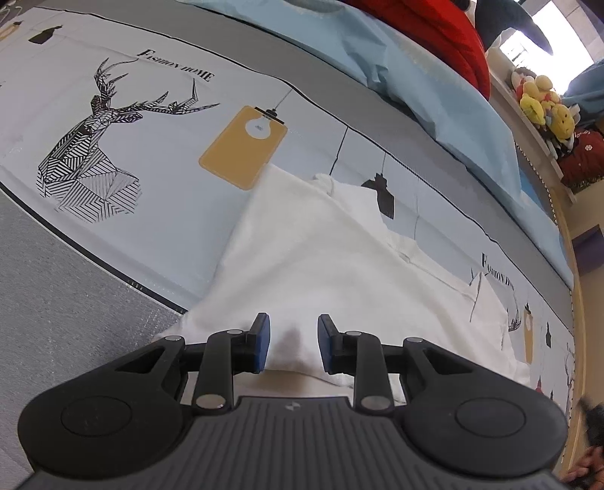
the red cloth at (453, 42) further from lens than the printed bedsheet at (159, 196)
Yes.
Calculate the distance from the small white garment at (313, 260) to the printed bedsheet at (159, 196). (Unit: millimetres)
154 mm.
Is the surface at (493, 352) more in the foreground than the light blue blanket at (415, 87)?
Yes.
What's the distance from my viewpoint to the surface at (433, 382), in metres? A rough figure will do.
0.06 m.
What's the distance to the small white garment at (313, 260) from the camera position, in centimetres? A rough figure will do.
26 cm.
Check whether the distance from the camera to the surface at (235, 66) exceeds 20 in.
No.
